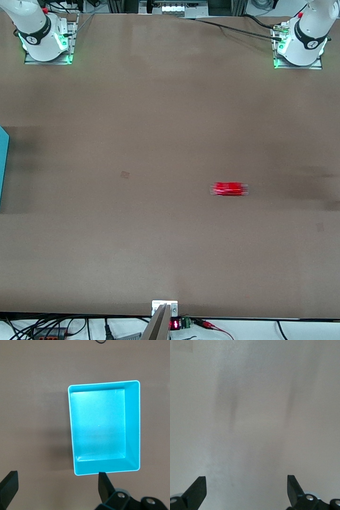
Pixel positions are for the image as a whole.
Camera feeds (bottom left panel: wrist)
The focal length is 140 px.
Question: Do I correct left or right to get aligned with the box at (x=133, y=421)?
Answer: Right.

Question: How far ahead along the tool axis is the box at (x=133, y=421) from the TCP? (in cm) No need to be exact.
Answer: 34 cm.

